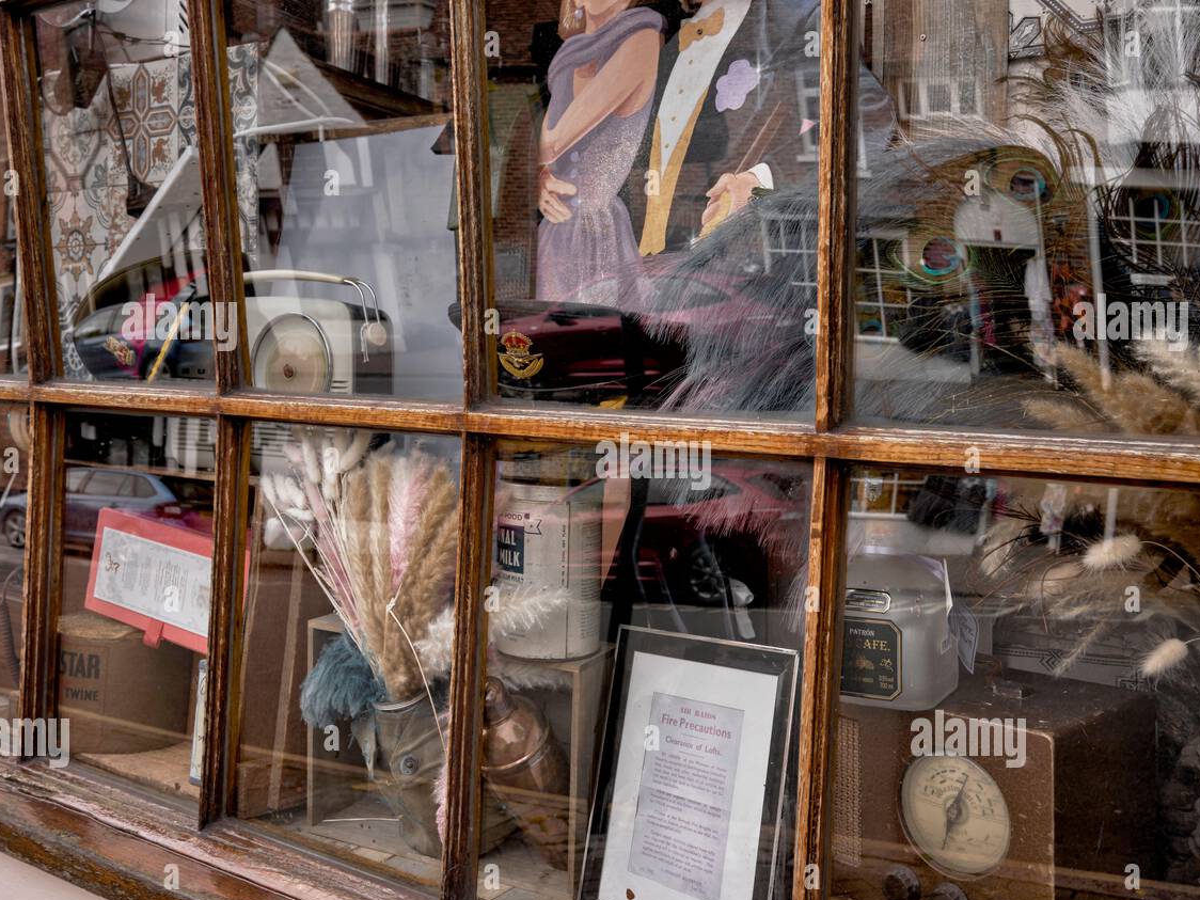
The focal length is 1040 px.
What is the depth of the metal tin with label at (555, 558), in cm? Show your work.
Opposite edges: (549, 450), (548, 660)
True size ~ 23.6 cm
Apparent size = sqrt((549 - 548)**2 + (660 - 450)**2) = 210 px
Depth = focal length * true size / apparent size = 1040 * 23.6 / 210 = 116.9 cm
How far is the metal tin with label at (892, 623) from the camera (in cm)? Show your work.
Opposite edges: (900, 554), (900, 710)
True size ~ 14.3 cm
Apparent size = 710 - 554 = 156 px
Depth = focal length * true size / apparent size = 1040 * 14.3 / 156 = 95.3 cm
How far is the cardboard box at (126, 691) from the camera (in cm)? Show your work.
Opposite edges: (87, 611), (87, 754)
True size ~ 21.3 cm
Apparent size = 754 - 611 = 143 px
Depth = focal length * true size / apparent size = 1040 * 21.3 / 143 = 154.9 cm
